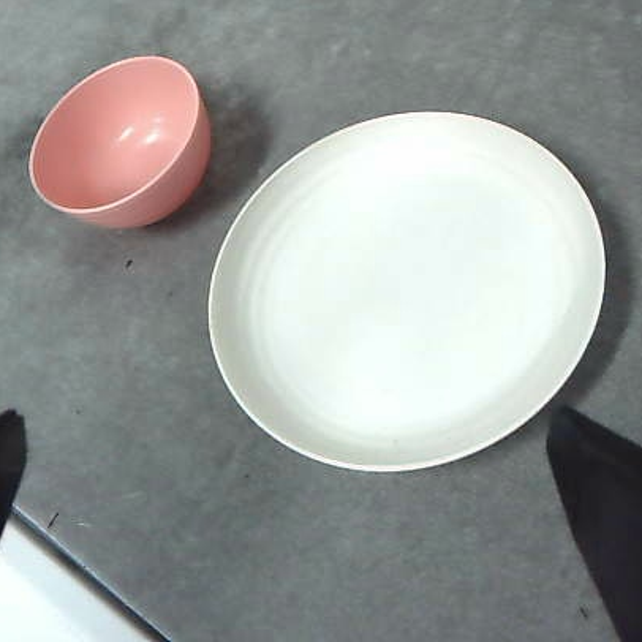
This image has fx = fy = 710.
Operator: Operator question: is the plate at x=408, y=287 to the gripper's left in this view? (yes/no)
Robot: No.
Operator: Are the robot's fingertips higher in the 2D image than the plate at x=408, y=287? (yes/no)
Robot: No.
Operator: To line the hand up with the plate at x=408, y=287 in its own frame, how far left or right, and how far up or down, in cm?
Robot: 6.5 cm right, 7.7 cm down.
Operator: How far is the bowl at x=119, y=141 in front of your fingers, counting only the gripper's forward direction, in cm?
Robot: 39.2 cm.
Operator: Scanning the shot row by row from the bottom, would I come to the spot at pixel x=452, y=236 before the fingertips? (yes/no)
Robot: No.
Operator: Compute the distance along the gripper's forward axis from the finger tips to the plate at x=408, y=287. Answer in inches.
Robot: 9.5 in.
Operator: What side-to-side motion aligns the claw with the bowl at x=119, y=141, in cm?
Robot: 11.7 cm left.
